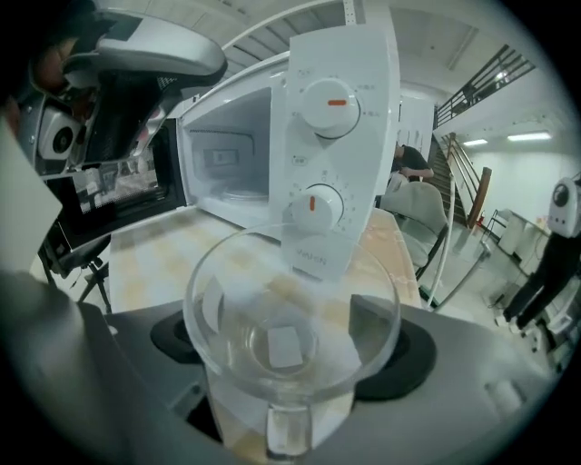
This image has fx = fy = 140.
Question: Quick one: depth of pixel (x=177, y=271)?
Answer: The depth is 152 mm.

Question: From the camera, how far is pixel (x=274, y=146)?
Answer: It's roughly 141 mm from the lens.

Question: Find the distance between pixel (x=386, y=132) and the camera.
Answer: Somewhere near 78 mm.

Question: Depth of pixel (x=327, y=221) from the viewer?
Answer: It's 113 mm away.

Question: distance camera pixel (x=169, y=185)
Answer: I'd estimate 275 mm.

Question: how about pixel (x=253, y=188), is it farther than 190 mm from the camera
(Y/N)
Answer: Y

